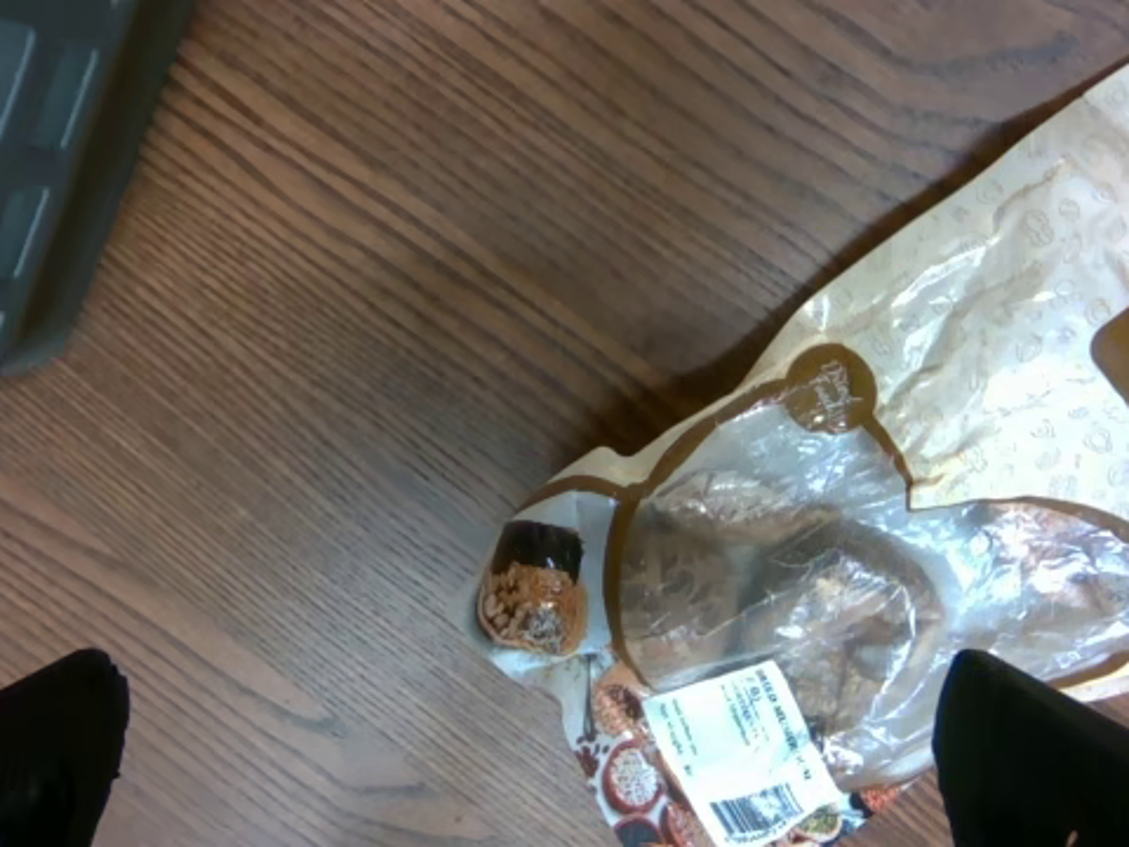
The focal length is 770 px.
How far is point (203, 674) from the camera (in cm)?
27.5
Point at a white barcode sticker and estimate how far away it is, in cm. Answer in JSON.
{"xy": [742, 756], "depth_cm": 20.9}
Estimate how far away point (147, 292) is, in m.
0.247
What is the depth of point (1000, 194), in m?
0.179
